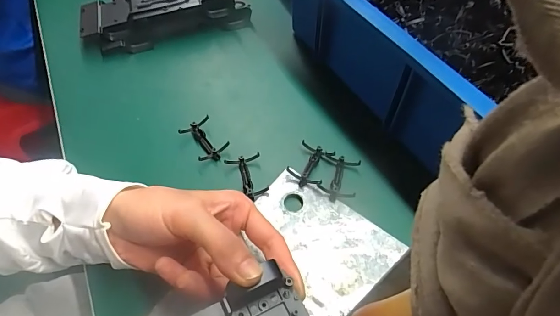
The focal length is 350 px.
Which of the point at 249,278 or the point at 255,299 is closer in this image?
the point at 249,278

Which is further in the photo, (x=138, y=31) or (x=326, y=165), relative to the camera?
(x=138, y=31)

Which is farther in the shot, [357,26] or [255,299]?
[357,26]

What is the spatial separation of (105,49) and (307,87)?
0.256m

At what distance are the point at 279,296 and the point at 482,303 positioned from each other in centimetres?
17.6

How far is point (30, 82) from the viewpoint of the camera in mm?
698

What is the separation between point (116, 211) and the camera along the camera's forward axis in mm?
232

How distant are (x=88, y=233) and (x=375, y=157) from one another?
28.2cm

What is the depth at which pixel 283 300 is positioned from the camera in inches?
8.94

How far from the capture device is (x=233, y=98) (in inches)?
16.10

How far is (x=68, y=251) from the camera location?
261 millimetres

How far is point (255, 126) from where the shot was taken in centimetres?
38.3

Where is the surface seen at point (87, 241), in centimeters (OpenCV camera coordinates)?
(-13.6, 5.9, 24.7)

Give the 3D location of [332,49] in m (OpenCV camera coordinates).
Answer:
(0.059, -0.121, 0.392)

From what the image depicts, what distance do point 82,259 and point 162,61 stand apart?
0.267 m

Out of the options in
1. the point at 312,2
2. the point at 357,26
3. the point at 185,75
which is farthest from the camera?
the point at 185,75

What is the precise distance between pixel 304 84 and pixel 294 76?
0.020 meters

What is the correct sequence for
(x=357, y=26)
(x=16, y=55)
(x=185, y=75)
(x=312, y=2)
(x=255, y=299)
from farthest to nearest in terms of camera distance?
(x=16, y=55) → (x=185, y=75) → (x=312, y=2) → (x=357, y=26) → (x=255, y=299)

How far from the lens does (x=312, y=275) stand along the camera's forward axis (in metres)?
0.284

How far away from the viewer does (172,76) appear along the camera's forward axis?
0.432 m

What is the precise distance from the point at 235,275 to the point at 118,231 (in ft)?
0.306

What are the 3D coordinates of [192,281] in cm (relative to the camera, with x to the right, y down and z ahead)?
(-5.5, 7.8, 22.1)

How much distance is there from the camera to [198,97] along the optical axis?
0.410m
